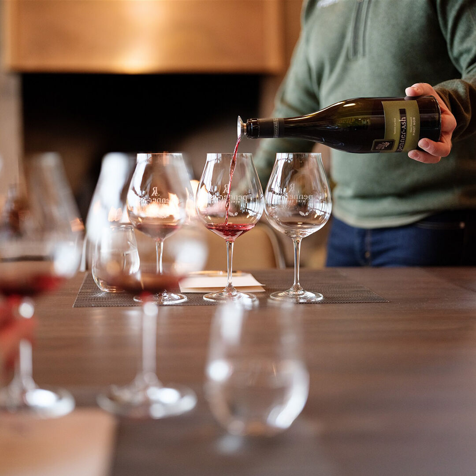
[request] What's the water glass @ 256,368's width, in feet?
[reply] Best guess: 0.3 feet.
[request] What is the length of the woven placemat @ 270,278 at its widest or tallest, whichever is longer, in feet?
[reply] close to 1.5 feet
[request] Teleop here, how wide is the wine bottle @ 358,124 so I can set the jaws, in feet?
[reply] The wine bottle @ 358,124: about 0.3 feet.
